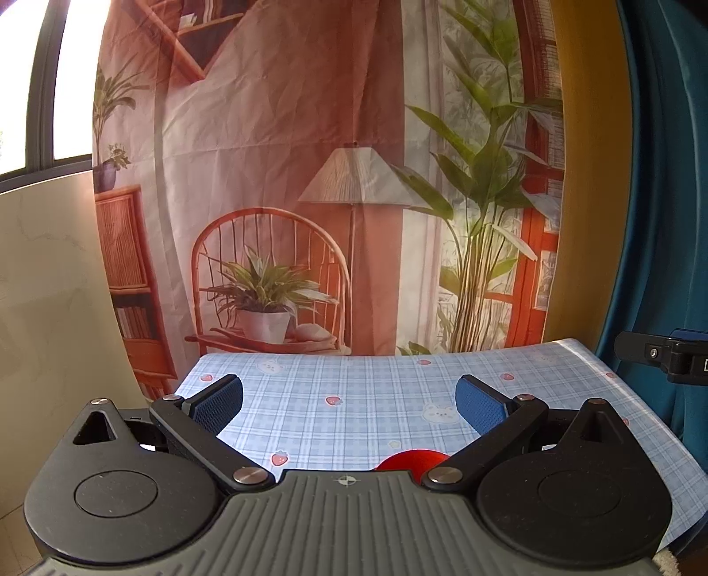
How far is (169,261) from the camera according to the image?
798 millimetres

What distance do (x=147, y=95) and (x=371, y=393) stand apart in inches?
35.80

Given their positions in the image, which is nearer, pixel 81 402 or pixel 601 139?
pixel 601 139

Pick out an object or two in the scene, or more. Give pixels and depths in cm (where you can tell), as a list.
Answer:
- red bowl [413, 460]: 36.9 cm
- blue checked cloth [354, 398]: 59.4 cm
- pale wall [48, 288]

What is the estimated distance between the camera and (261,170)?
69.3 centimetres

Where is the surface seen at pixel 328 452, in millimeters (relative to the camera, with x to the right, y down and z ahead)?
(-29, 236, 471)

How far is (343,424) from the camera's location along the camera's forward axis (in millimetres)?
531

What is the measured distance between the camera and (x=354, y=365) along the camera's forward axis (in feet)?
2.296

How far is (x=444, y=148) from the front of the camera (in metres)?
0.645

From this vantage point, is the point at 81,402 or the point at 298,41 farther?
the point at 81,402

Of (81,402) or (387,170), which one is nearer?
(387,170)

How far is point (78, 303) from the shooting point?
0.846 meters

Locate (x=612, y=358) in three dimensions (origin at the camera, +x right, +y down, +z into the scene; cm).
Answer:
(78.3, 17.7, 73.4)

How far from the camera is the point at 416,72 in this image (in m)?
0.586

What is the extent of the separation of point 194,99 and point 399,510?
867mm

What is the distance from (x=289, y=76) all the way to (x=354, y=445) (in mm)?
745

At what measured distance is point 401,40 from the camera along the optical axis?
55.7 centimetres

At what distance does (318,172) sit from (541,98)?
0.562m
